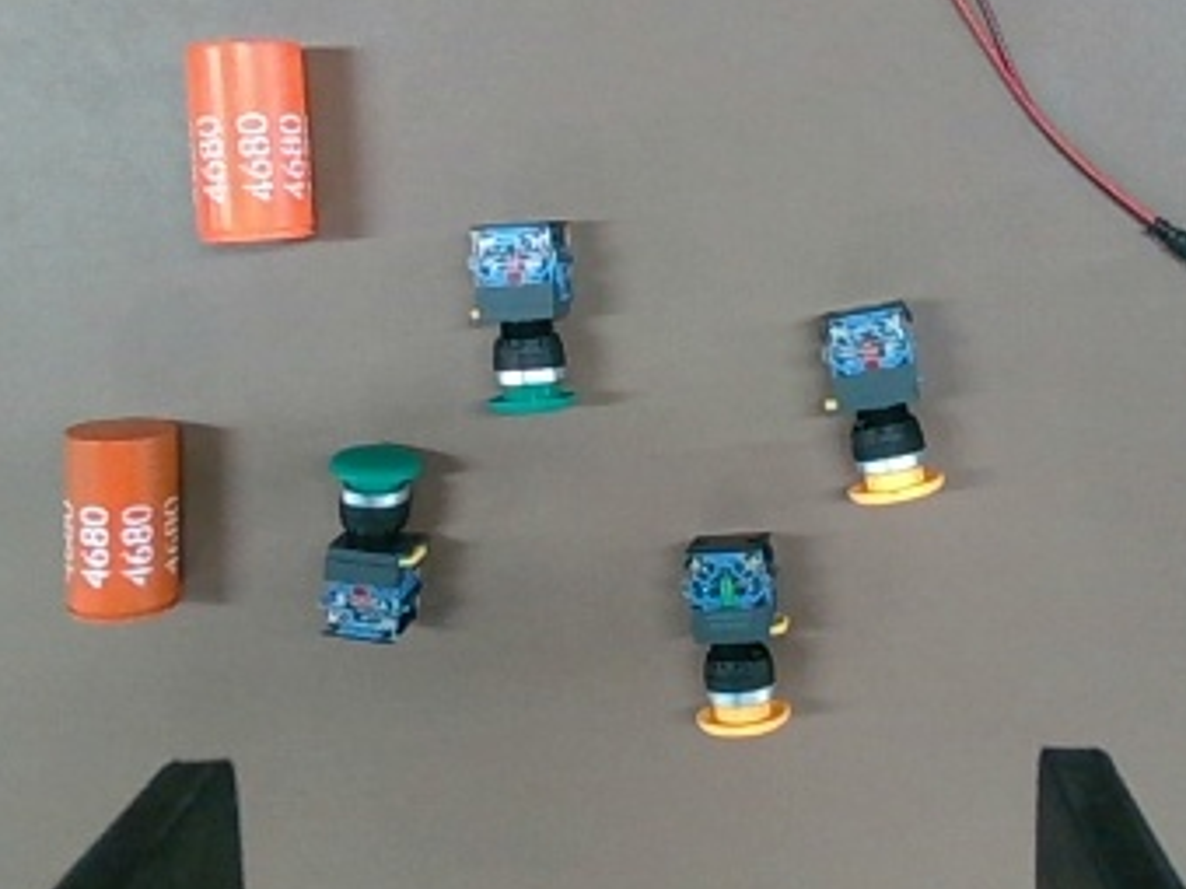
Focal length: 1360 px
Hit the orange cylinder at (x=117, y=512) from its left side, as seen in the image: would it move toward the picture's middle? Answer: yes
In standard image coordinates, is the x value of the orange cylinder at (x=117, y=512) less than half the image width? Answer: yes
